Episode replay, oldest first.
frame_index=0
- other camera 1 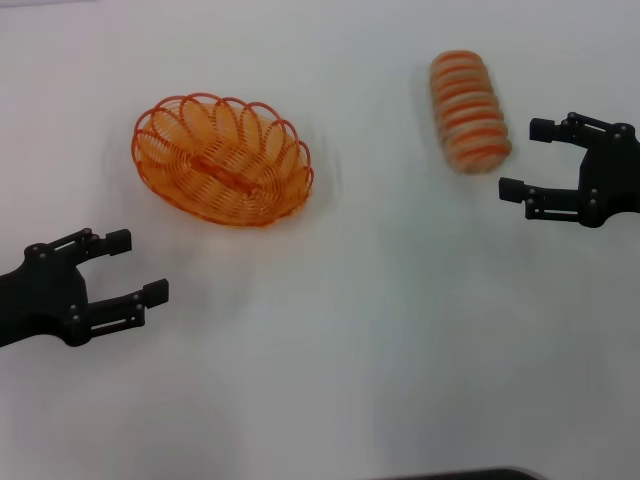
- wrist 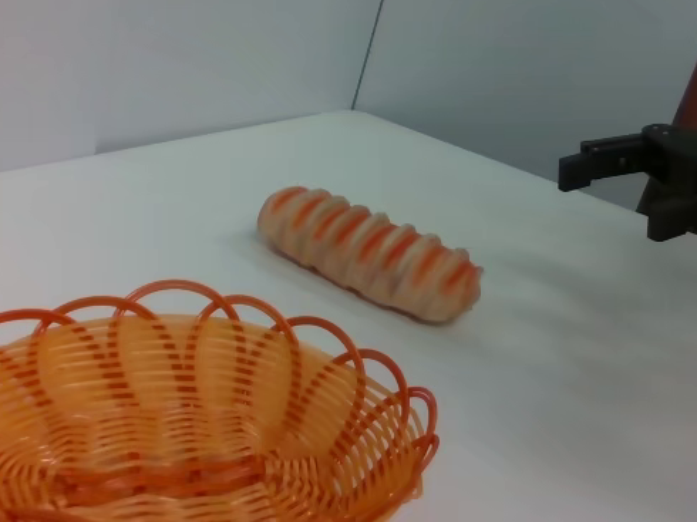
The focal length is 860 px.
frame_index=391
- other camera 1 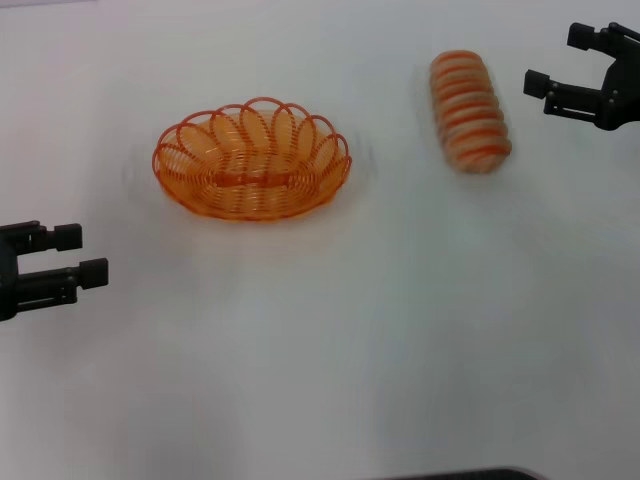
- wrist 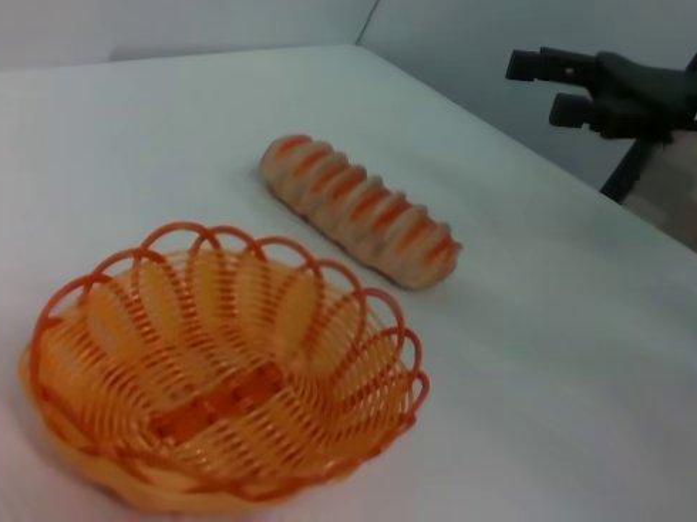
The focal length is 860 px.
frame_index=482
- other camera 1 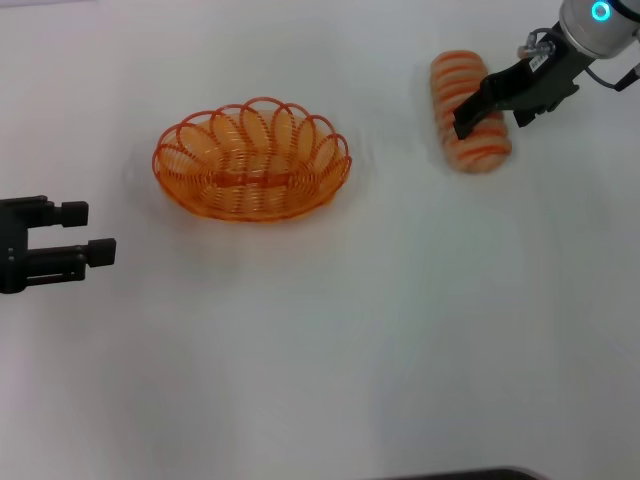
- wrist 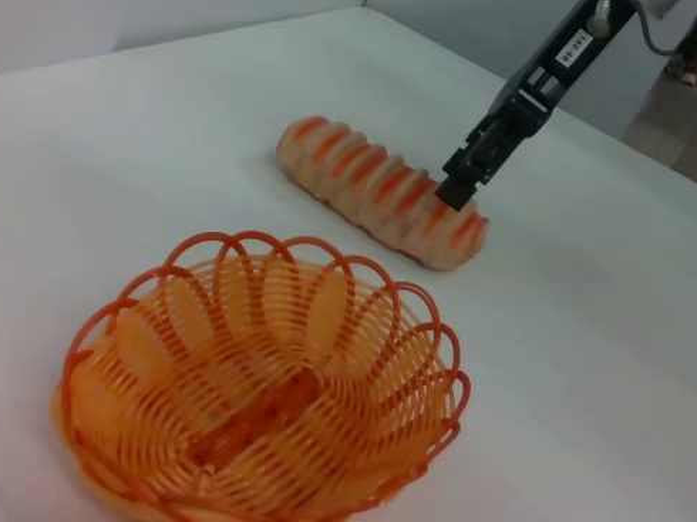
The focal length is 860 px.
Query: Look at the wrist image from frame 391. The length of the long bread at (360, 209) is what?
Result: approx. 13.9 centimeters
